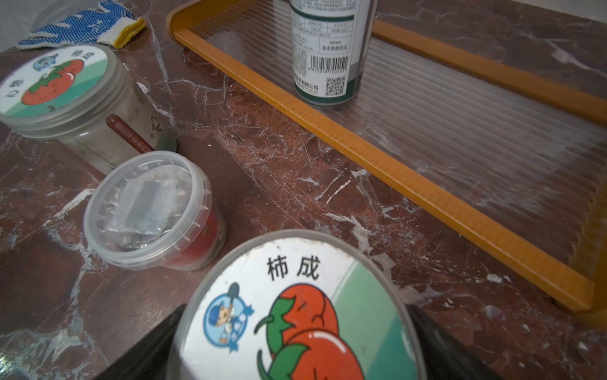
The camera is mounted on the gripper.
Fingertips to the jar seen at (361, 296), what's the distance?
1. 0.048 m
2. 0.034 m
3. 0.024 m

2

